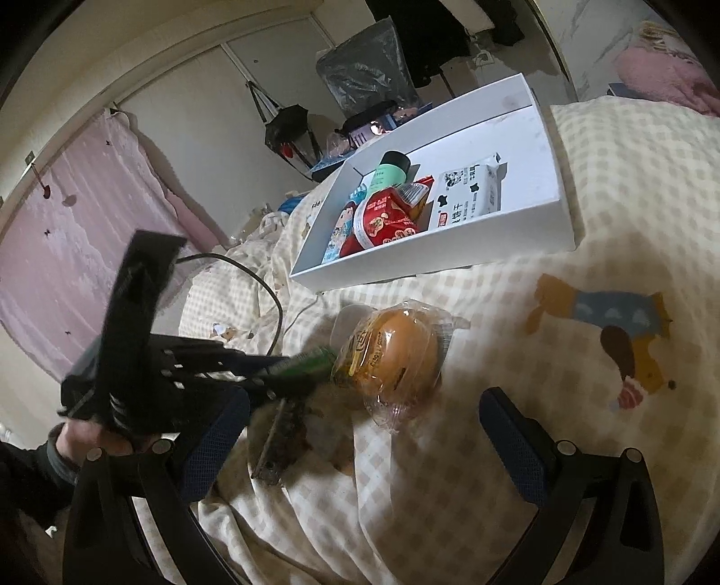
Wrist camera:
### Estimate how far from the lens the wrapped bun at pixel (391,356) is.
13.5 centimeters

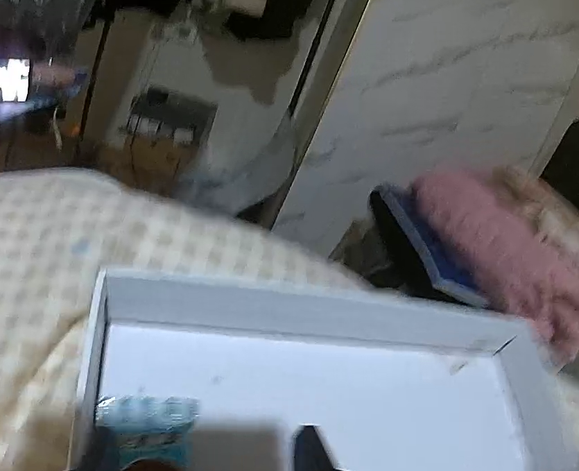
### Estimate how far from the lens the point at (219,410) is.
17.6 centimeters

